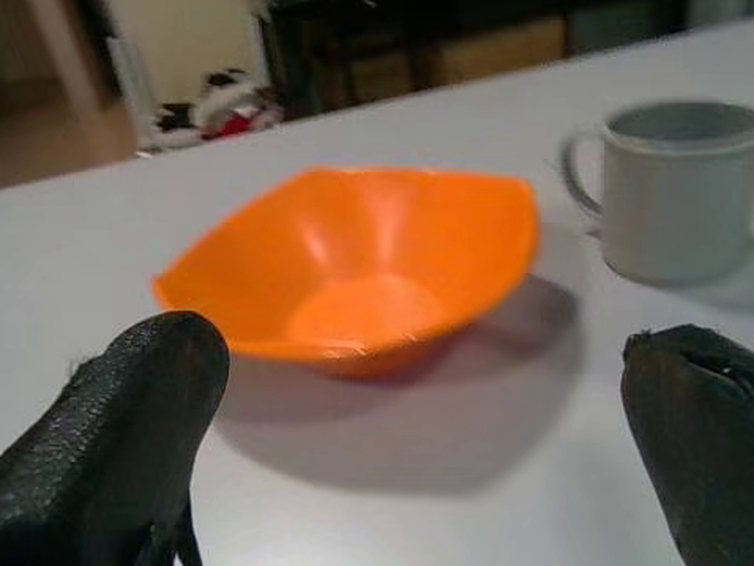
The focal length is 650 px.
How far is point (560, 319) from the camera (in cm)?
34.0
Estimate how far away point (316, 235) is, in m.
0.393
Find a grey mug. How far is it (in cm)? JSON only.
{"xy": [679, 185], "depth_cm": 31.8}
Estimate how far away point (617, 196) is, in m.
0.344
